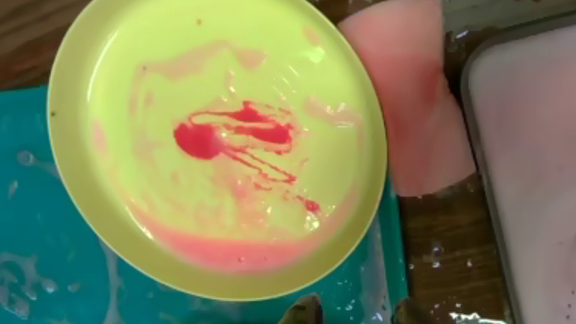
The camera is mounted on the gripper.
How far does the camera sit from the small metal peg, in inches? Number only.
Not in frame
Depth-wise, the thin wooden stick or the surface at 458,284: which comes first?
Not in view
